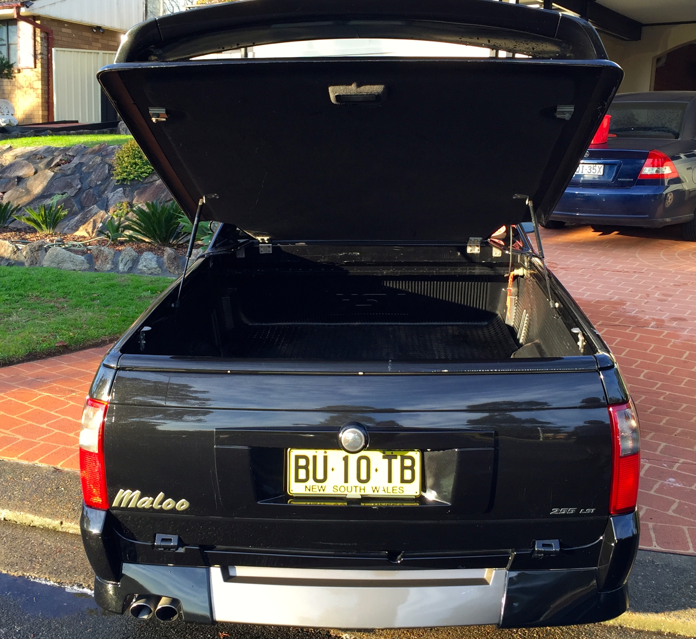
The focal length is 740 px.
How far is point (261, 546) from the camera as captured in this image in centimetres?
220

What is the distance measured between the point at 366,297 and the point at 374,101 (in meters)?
1.45

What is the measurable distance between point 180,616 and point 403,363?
100cm

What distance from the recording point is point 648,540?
3208 millimetres

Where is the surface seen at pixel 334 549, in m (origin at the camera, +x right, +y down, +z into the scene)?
(-0.04, 0.68, 2.19)

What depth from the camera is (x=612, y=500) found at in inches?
84.2

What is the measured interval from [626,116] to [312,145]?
26.9ft

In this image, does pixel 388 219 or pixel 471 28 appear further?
pixel 388 219

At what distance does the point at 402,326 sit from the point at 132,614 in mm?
2013

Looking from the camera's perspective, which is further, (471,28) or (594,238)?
(594,238)

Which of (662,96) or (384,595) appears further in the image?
(662,96)

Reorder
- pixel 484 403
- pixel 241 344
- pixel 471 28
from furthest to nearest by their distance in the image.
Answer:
pixel 241 344
pixel 471 28
pixel 484 403

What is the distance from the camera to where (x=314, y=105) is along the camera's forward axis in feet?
8.52

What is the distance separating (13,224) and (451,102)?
1091 cm

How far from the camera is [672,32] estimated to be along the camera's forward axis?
564 inches

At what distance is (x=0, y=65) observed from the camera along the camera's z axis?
69.0 ft

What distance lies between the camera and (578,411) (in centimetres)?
207

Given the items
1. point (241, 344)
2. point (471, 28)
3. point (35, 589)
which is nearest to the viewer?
point (471, 28)

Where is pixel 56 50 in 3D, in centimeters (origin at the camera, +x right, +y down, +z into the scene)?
(-875, -808, 2224)

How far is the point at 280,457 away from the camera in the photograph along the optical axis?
2.13 meters

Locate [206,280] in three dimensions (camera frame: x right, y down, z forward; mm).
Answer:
(-649, -178, 3402)

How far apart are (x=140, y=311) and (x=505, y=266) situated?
3955mm

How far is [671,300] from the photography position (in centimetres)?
713
